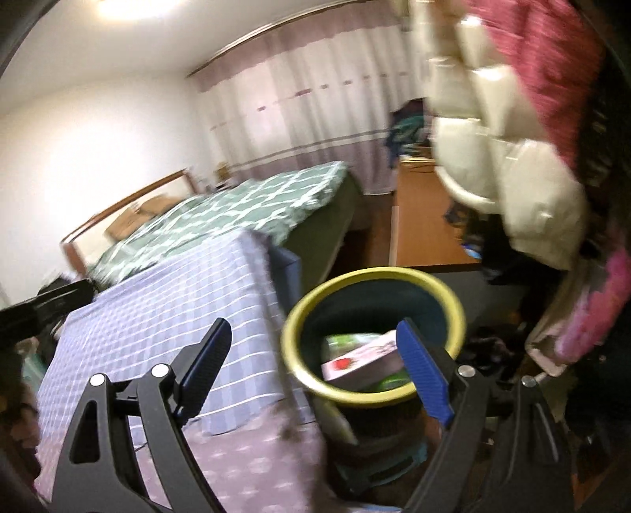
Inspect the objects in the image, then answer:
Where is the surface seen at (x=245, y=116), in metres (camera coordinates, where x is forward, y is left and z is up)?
(2.805, 0.928, 1.926)

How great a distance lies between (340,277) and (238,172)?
131.11 inches

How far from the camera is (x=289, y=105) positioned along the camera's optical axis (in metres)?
2.589

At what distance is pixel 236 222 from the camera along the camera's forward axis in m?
1.289

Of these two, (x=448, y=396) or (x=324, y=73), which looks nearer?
(x=448, y=396)

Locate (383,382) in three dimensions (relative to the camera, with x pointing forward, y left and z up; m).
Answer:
(0.305, -0.100, -0.177)

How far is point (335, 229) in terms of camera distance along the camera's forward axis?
5.006 feet

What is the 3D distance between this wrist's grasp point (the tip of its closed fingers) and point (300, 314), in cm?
22.5

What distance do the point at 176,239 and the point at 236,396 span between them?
151.1 centimetres

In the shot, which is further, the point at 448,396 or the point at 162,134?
the point at 162,134

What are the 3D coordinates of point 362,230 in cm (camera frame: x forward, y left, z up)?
(218.8, -44.7, 25.4)

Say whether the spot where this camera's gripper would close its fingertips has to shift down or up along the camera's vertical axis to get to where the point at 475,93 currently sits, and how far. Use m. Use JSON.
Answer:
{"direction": "up", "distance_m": 0.231}

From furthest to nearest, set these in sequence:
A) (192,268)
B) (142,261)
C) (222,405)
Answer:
1. (142,261)
2. (192,268)
3. (222,405)

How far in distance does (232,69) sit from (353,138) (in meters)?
1.981

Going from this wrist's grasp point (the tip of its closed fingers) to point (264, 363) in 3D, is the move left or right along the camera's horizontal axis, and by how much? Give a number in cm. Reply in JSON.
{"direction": "left", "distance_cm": 5.0}

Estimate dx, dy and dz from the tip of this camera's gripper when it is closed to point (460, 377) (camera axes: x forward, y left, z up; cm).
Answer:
(-6.5, -4.9, -0.4)

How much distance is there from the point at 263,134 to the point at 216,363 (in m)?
3.327

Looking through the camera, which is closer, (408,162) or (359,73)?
(408,162)

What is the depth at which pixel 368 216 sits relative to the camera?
7.902 feet

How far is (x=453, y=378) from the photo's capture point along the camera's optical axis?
66mm

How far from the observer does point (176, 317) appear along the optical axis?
33.3 cm

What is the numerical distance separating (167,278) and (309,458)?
455 millimetres

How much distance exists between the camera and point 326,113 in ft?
8.279

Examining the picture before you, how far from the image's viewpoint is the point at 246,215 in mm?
1352

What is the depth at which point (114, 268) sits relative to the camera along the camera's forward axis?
1.398 meters

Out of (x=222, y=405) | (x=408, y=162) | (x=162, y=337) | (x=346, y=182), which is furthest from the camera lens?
(x=346, y=182)

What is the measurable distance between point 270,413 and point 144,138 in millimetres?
3292
